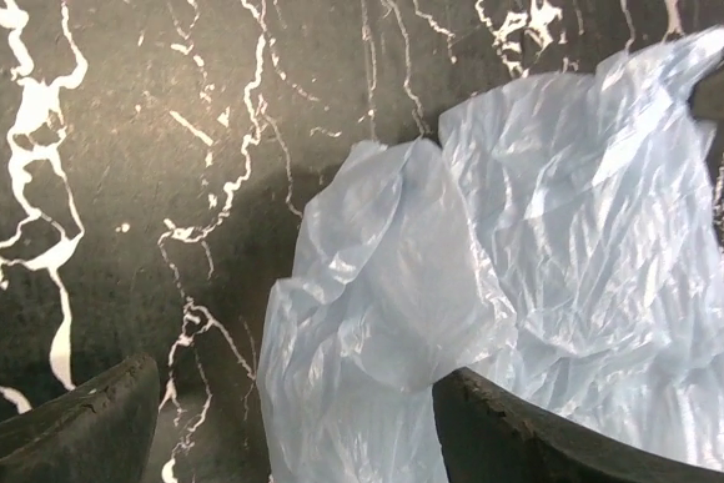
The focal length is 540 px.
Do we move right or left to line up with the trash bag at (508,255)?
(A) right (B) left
A
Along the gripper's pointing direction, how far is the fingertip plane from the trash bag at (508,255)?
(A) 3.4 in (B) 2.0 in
B
